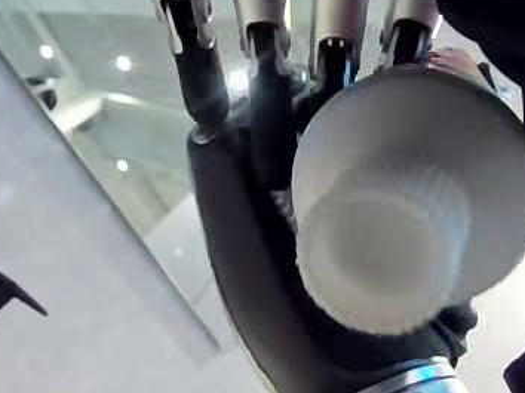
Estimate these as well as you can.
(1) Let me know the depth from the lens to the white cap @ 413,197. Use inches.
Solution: The white cap @ 413,197 has a depth from the camera of 2.7 inches.
